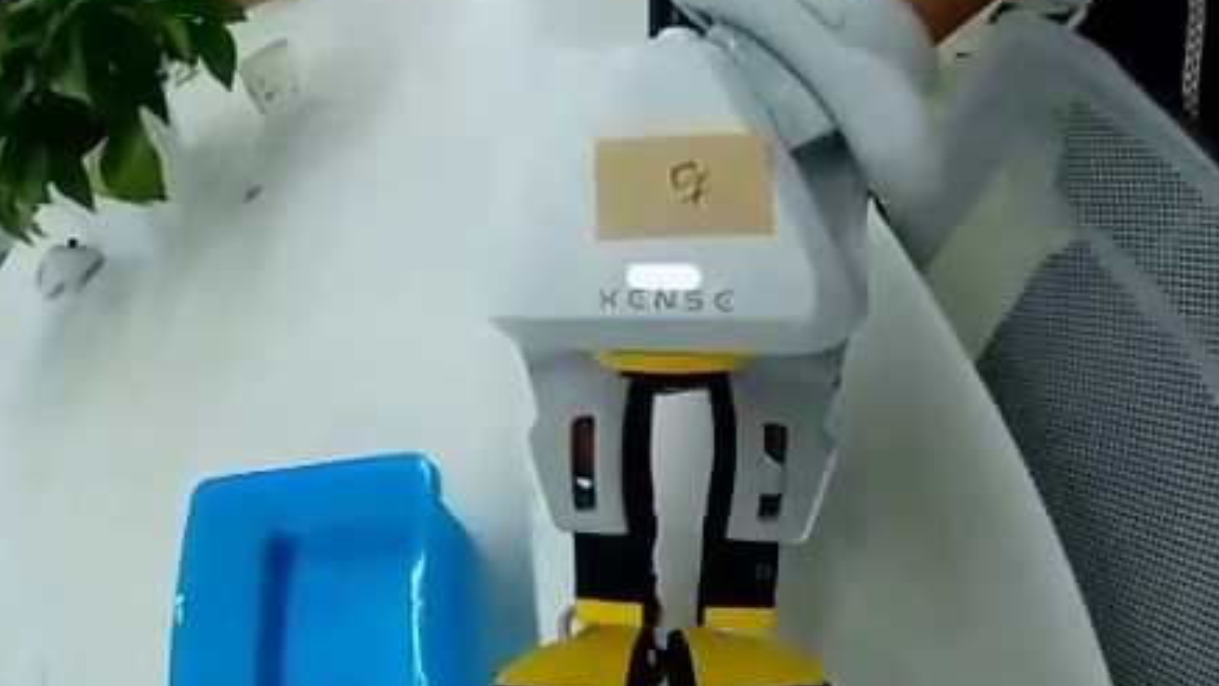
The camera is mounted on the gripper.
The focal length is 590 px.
Give the depth of the blue container relative to the camera. Give it in centimeters. Digits only. 20.2
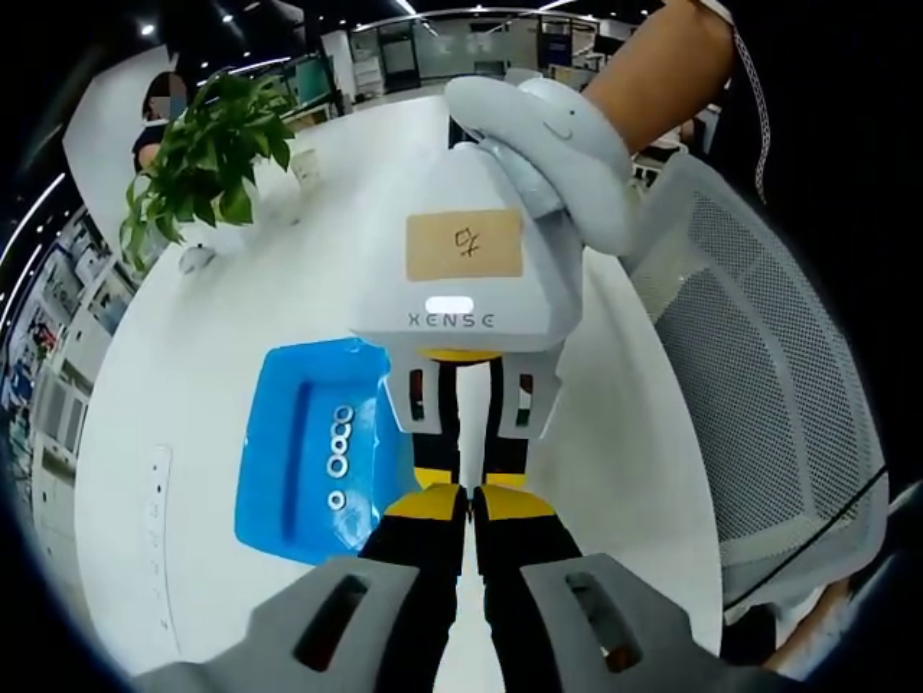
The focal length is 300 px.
Give the depth of the tan sticker relative to the camera. Give it in centimeters. Digits only. 6.4
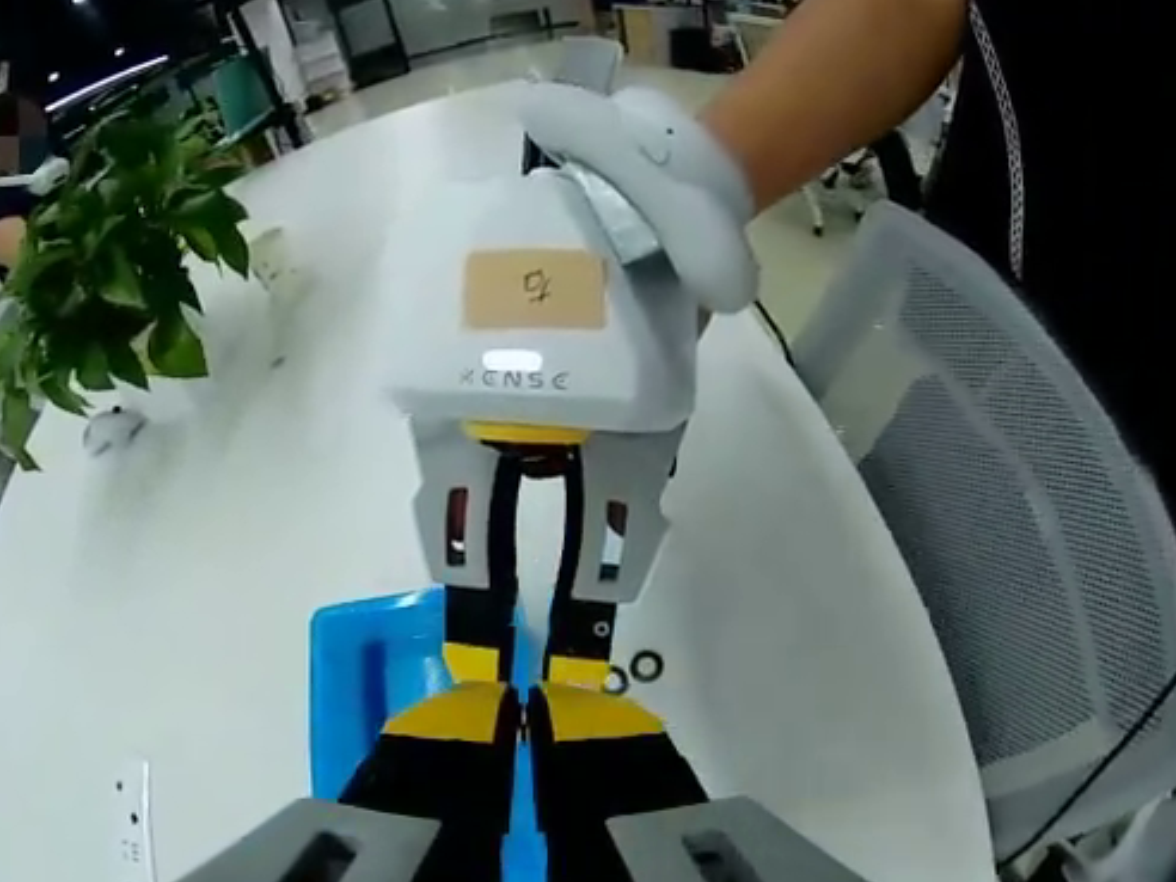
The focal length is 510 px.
Give the depth of the blue container relative to the camera. Give it in centimeters. Digits only. 29.7
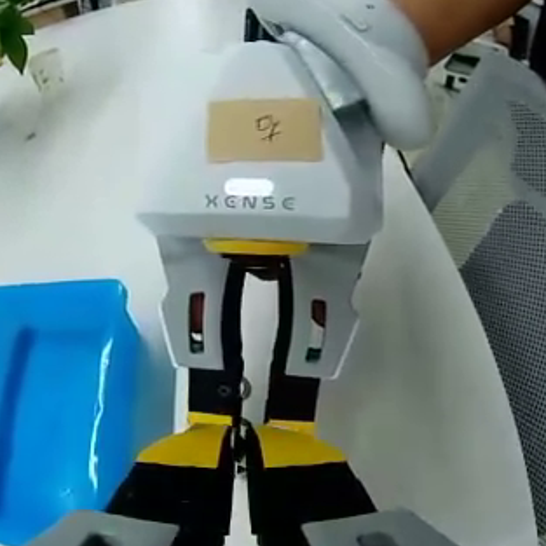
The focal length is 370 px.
Give the depth of the blue container relative to the camera. Give it in centimeters. Digits only. 19.8
